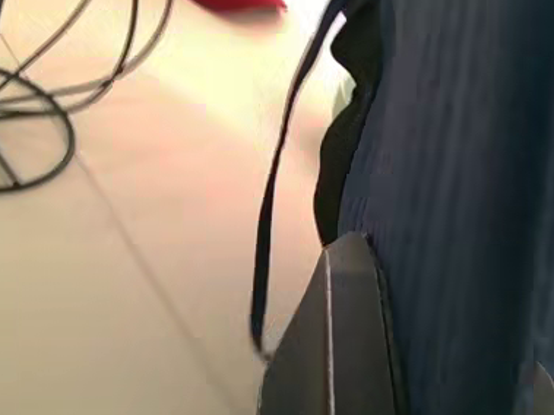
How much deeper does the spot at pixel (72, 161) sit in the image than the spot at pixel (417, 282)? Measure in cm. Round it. 38
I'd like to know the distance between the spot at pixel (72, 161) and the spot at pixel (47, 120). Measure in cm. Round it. 5
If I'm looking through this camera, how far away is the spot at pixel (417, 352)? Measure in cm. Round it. 6
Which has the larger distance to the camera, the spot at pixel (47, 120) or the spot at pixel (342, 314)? spot at pixel (47, 120)
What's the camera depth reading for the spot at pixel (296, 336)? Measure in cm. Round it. 7
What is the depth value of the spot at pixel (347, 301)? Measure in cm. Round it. 7
